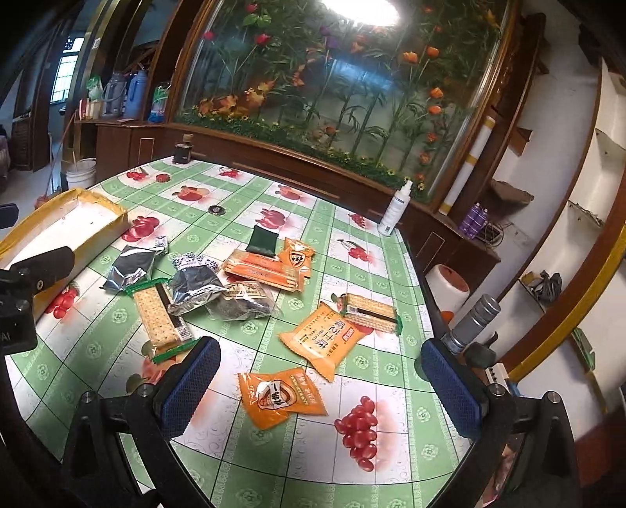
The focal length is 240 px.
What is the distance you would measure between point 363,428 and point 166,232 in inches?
16.39

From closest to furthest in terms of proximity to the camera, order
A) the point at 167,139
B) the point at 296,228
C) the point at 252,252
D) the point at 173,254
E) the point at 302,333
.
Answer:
the point at 302,333
the point at 173,254
the point at 252,252
the point at 296,228
the point at 167,139

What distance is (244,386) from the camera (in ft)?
0.677

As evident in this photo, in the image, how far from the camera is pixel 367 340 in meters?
0.337

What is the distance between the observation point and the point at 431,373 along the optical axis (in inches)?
3.57

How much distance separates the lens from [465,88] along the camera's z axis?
0.950m

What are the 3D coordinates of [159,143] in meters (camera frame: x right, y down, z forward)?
(-1.043, -0.818, 1.151)

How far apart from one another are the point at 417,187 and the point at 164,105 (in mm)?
1702

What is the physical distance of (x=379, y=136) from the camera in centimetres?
122.6

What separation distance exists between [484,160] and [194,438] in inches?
71.54

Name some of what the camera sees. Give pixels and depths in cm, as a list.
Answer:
- dark seed bag (243, 301): 26.6 cm
- spray bottle (395, 211): 63.4 cm
- grey flashlight (472, 321): 25.2 cm

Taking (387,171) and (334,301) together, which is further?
(387,171)

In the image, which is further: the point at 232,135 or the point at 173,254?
the point at 232,135

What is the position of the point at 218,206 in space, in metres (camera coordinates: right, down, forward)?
(-0.217, -0.136, 0.475)

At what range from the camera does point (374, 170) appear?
1.317m

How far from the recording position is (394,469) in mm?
187

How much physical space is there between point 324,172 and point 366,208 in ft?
1.092

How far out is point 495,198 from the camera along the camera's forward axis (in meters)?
1.246
